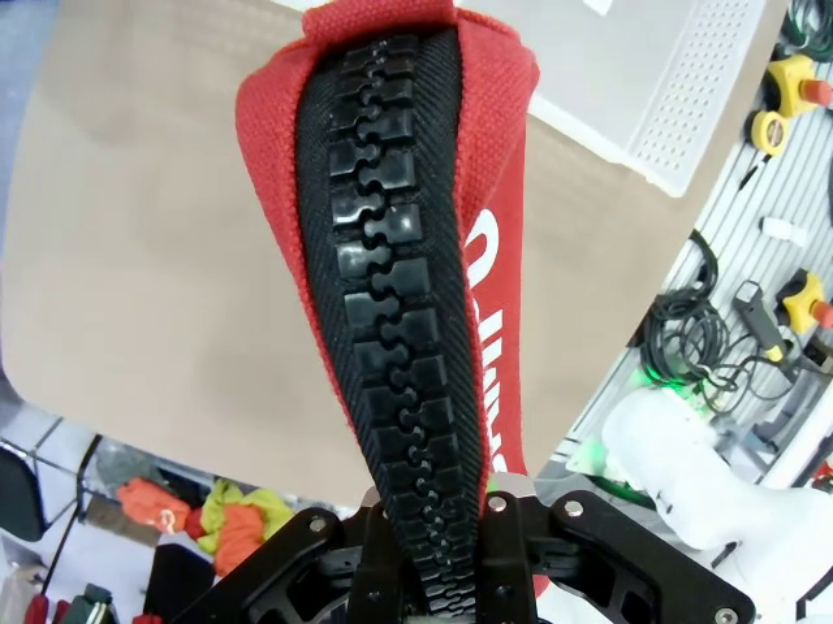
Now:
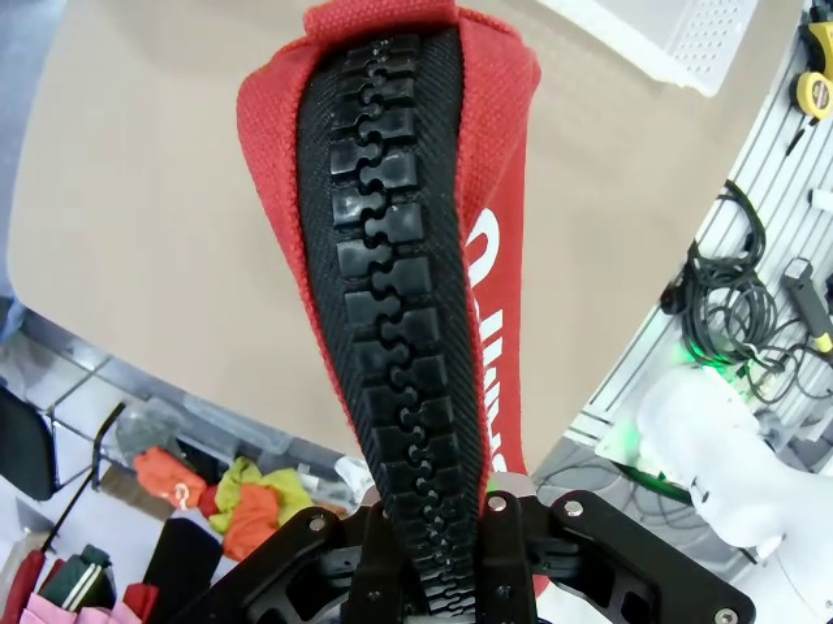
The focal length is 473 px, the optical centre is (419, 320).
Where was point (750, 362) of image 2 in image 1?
[704, 381]
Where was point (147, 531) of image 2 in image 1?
[139, 559]
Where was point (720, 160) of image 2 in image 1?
[679, 229]
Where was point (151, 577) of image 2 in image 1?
[152, 605]
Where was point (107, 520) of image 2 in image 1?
[94, 549]
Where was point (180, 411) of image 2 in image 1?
hidden
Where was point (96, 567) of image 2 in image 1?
[101, 605]
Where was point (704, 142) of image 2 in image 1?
[665, 215]
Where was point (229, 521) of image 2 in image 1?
[217, 542]
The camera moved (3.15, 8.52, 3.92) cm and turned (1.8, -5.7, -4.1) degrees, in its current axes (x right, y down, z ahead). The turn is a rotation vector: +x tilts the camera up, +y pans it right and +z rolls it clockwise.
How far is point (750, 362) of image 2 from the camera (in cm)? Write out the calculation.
Same point in image 1: (704, 381)
Lens distortion: too large to triangulate
Depth: about 52.7 cm
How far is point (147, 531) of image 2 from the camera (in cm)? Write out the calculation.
Same point in image 1: (139, 559)
Lens distortion: too large to triangulate
Depth: about 170.5 cm
